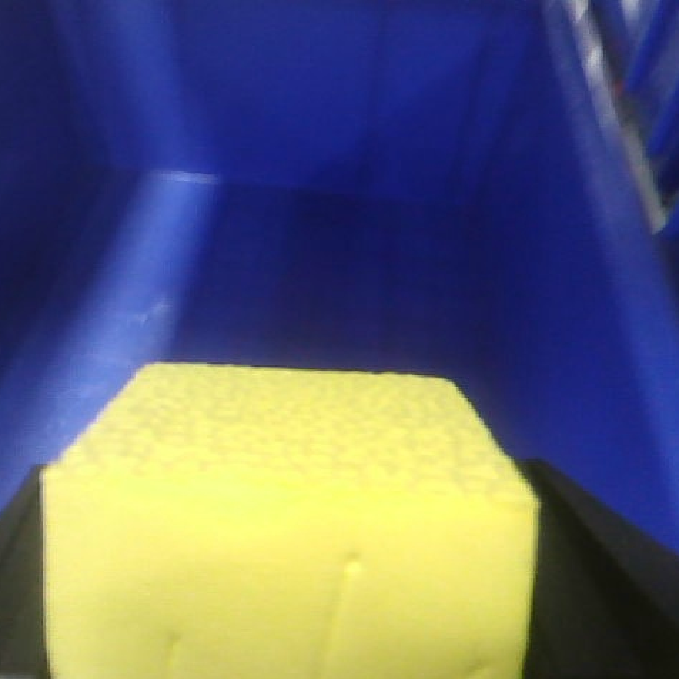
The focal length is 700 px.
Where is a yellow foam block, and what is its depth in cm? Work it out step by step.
Pixel: (260, 527)
Opposite edges: (44, 524), (535, 524)
Size in the image = 535 - 44 = 491 px
Actual size ~ 5.4 cm
Depth = focal length * actual size / size in the image = 700 * 5.4 / 491 = 7.7 cm
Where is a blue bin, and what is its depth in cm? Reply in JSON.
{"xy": [84, 191], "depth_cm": 54.3}
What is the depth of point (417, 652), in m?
0.077
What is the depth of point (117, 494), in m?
0.075
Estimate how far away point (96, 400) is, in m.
0.418
